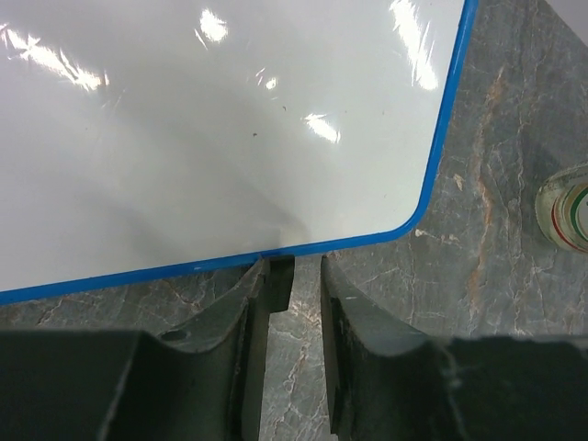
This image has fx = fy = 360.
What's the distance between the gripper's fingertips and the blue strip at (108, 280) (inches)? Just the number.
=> 3.0
